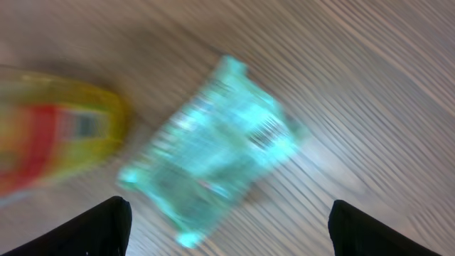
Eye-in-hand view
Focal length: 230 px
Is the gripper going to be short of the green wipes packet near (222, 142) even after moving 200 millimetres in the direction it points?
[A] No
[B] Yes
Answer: A
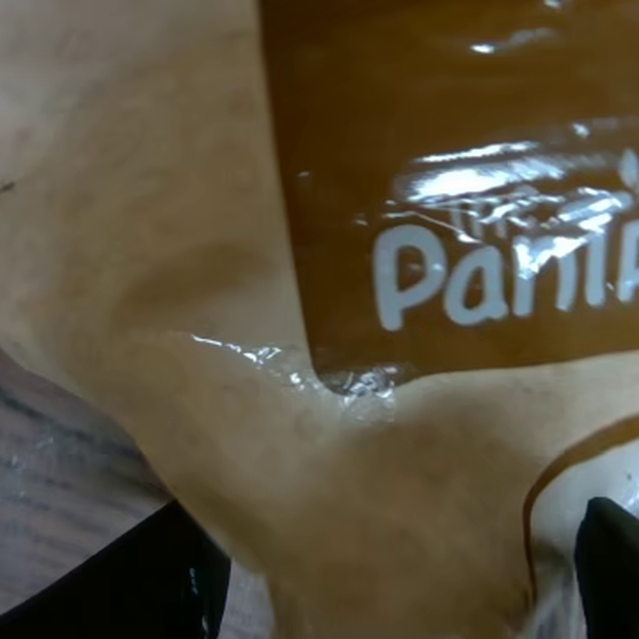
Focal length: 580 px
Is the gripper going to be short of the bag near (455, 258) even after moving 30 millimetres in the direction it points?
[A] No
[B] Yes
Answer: A
